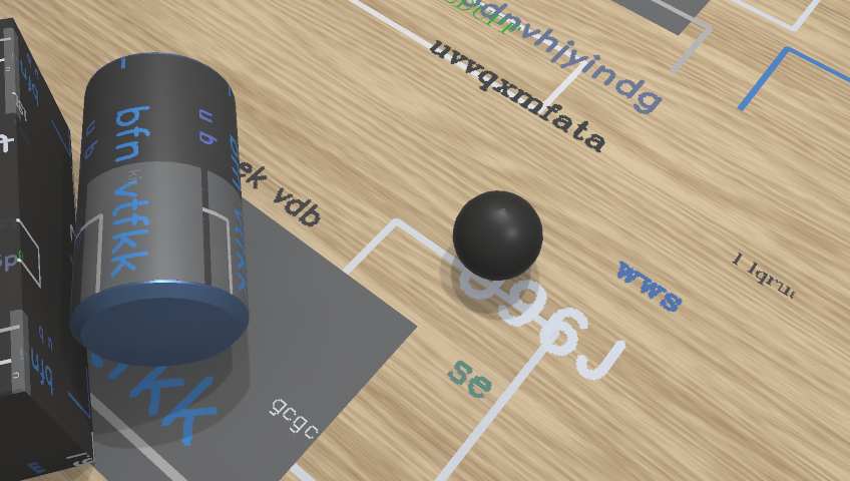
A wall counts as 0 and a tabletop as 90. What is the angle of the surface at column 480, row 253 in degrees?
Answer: 28
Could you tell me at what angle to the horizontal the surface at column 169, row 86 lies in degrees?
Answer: 17
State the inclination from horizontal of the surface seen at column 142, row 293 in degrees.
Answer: 46
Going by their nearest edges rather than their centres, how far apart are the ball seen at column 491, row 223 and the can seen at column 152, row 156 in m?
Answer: 0.089
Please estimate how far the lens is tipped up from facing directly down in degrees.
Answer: 32
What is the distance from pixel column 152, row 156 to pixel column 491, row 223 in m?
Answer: 0.139
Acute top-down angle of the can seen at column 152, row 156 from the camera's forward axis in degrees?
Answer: 14
